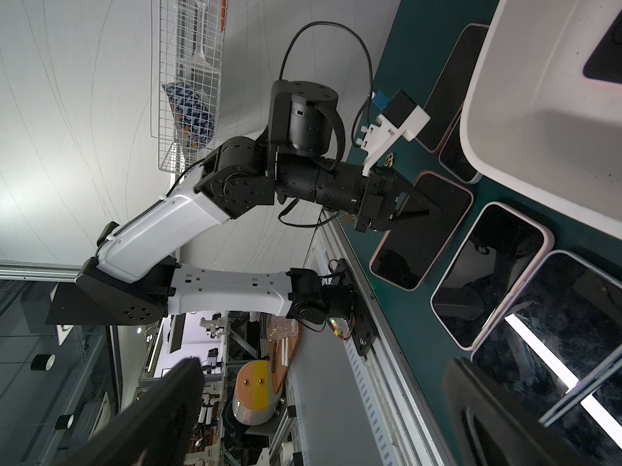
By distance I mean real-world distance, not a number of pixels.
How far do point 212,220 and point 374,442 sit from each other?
0.41 meters

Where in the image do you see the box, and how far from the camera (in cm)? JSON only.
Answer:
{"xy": [563, 140], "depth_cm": 22.8}

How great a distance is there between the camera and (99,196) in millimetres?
630

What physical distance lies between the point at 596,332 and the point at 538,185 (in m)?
0.12

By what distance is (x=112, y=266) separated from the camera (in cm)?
33.7

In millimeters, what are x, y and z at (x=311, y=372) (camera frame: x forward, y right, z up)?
(707, 2, -347)

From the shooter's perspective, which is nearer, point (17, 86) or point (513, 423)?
point (513, 423)

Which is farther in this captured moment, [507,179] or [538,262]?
[538,262]

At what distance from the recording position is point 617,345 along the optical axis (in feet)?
0.62

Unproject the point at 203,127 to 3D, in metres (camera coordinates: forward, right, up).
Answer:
(0.455, -0.185, 0.171)

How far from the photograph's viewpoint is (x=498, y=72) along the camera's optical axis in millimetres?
231

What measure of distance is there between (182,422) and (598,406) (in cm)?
28.8

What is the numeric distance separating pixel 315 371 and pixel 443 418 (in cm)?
41.0

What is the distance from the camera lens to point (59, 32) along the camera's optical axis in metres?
0.47

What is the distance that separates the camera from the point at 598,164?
0.676ft

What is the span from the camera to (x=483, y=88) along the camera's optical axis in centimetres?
23.6

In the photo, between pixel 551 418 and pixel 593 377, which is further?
pixel 551 418

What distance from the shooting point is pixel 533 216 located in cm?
25.4
